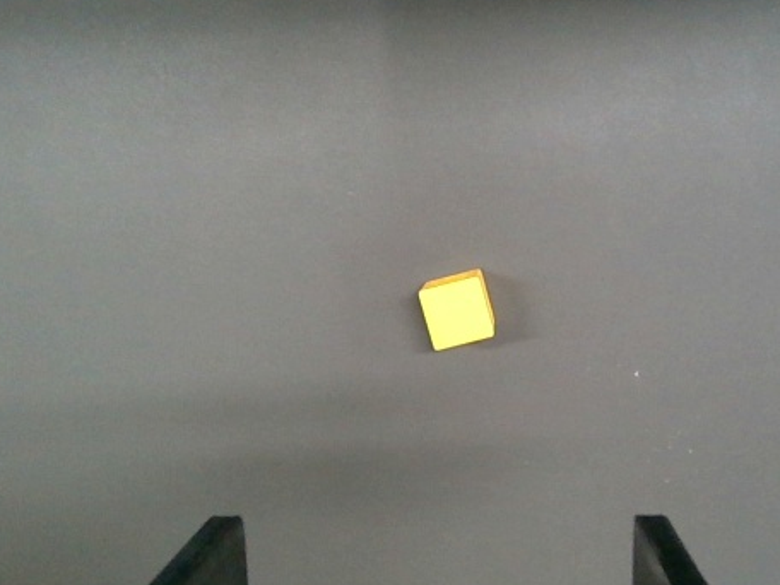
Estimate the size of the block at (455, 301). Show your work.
Real size ≈ 5.3 cm
Endpoints: (449, 277), (466, 342)
Apparent size = √((466 - 449)² + (342 - 277)²) = 67 px
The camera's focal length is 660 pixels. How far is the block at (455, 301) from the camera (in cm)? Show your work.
Distance = focal length × real size / apparent size = 660 × 5.3 / 67 = 52.2 cm
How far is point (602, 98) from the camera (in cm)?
54.0
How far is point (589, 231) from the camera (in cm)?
55.9
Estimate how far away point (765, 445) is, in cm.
58.5
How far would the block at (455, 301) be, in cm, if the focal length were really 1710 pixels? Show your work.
Distance = focal length × real size / apparent size = 1710 × 5.3 / 67 = 135.3 cm
